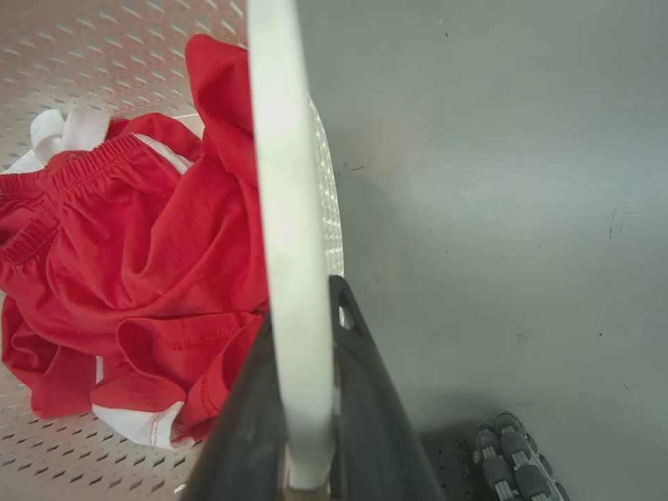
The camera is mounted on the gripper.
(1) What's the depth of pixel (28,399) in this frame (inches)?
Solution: Roughly 8.8 inches.
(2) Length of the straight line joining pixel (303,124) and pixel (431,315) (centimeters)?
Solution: Straight line: 15.8 centimeters.
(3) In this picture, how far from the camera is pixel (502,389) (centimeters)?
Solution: The depth is 18.6 centimeters.
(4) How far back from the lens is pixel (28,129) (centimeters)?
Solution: The depth is 22.4 centimeters.
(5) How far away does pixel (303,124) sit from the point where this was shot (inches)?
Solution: Maybe 2.5 inches.
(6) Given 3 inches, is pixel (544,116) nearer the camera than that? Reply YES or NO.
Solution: NO
